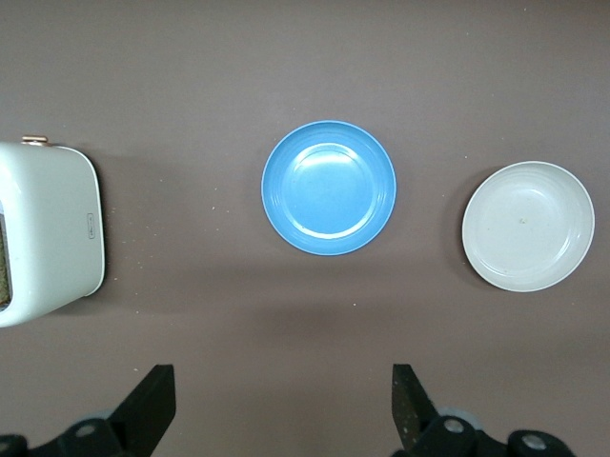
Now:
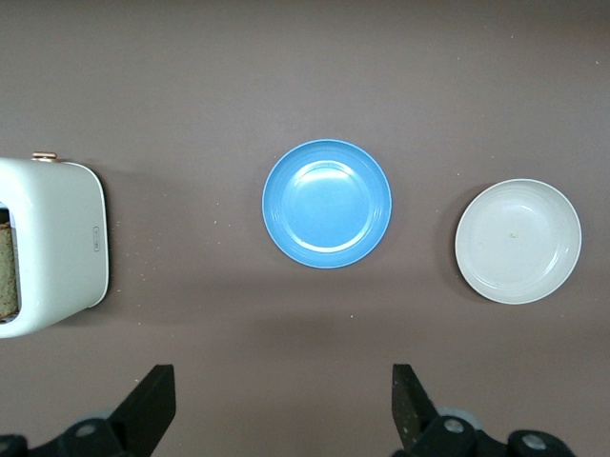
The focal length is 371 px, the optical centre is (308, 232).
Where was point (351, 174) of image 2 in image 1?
[354, 158]
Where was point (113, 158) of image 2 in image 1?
[107, 142]
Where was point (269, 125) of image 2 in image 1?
[268, 106]
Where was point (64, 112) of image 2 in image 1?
[54, 94]
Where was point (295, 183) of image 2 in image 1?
[296, 167]
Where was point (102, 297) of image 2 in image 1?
[98, 286]
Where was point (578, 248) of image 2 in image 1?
[590, 233]
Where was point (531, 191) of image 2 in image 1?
[542, 175]
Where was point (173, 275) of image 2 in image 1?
[171, 263]
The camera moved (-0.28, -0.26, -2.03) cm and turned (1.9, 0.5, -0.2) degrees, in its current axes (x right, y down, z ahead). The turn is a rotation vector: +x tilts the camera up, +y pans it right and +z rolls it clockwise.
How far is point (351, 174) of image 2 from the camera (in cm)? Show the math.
Match in image 1: (354, 158)
Lens distortion: small
With the camera's turn undone = (354, 158) rotated by (-1.9, -0.5, 0.2) degrees = (351, 171)
Disparity in y = 171 − 174 = -3 px, too small to triangulate
Depth by eye ≈ 57.9 cm
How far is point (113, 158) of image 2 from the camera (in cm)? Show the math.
Match in image 1: (107, 142)
Lens distortion: small
With the camera's turn undone = (107, 142) rotated by (-1.9, -0.5, 0.2) degrees = (105, 154)
Disparity in x = 105 − 113 = -8 px, too small to triangulate
Depth by eye ≈ 58.6 cm
